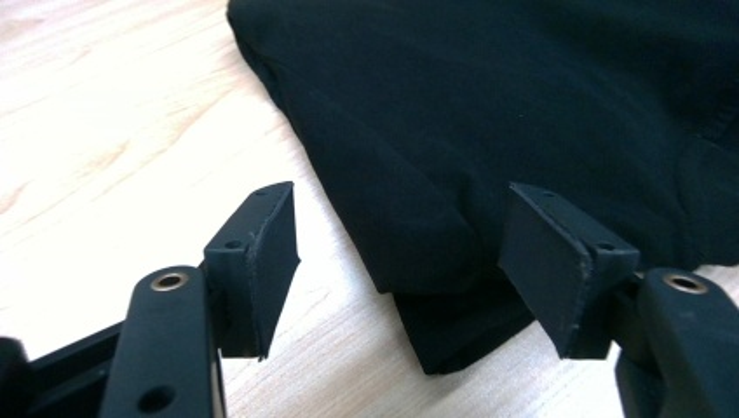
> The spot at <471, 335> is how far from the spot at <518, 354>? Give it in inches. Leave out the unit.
0.7
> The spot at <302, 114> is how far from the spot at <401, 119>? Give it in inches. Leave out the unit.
2.0
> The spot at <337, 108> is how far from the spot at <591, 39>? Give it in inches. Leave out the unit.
5.8
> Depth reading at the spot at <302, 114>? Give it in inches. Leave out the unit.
7.6
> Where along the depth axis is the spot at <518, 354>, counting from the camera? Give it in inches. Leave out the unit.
5.2
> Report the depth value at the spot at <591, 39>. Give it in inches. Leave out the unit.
8.3
